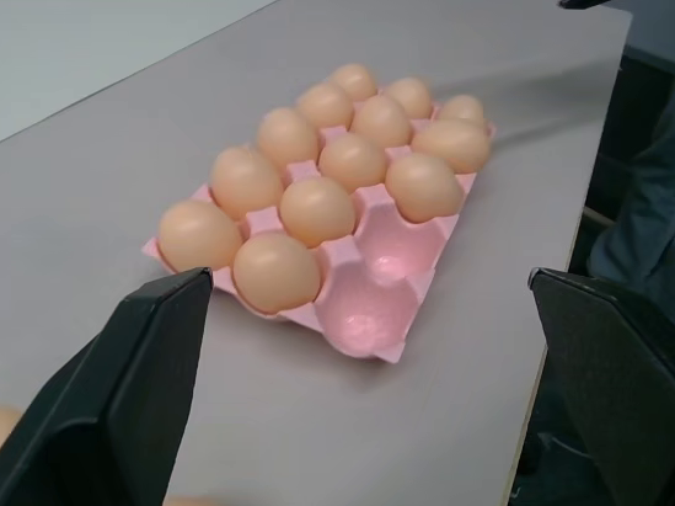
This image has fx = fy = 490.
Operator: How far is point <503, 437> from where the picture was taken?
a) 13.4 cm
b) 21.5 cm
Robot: b
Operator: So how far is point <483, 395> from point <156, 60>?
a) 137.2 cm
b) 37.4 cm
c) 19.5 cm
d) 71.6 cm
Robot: b
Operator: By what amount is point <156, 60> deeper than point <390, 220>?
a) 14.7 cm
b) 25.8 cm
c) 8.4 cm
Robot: a
